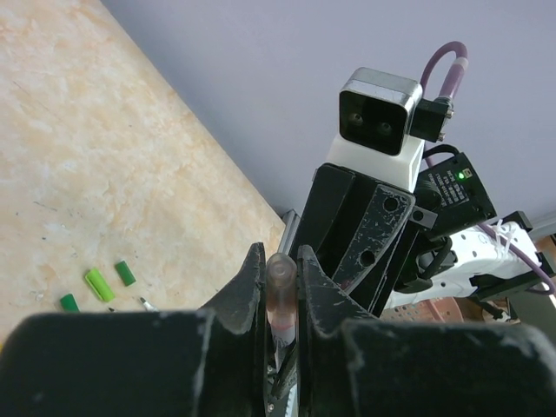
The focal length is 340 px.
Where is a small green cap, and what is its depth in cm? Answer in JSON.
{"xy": [93, 277], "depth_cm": 37.9}
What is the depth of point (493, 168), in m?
0.695
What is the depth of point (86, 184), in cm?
43.0
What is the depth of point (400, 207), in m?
0.184
